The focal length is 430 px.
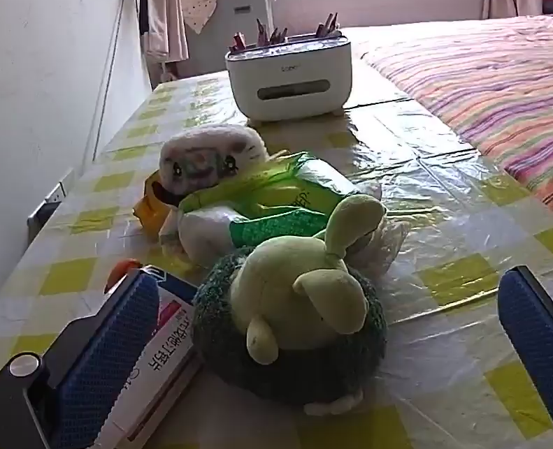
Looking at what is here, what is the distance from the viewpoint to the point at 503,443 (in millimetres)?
186

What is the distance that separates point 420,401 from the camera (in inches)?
8.88

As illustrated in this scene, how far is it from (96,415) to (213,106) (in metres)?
0.825

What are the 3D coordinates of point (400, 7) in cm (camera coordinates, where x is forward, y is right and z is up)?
(260.2, 83.6, 148.4)

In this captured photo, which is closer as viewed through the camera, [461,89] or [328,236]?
[328,236]

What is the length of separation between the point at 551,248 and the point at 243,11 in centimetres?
214.1

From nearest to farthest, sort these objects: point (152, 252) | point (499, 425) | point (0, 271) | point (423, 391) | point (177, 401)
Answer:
point (499, 425) < point (423, 391) < point (177, 401) < point (152, 252) < point (0, 271)

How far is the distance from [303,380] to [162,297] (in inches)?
4.74

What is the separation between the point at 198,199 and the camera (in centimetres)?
32.8

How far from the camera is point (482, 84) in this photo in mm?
711

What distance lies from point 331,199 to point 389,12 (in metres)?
2.816

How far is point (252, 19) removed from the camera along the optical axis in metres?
2.101

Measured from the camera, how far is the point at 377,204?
0.661ft

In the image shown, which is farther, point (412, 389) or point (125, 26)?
point (125, 26)

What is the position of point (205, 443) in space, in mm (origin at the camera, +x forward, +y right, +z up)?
(227, -44, -129)

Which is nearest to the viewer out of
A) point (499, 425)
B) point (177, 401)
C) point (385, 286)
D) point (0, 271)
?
point (499, 425)

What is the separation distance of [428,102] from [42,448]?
0.782m

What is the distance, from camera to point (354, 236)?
20.5cm

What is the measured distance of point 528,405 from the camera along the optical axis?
19.9 centimetres

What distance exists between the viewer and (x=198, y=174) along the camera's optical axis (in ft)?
1.149

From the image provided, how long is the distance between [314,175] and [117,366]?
0.241 m

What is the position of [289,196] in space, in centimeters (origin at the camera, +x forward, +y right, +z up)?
(32.2, 0.9, 2.1)

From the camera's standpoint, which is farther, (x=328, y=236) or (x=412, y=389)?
(x=412, y=389)
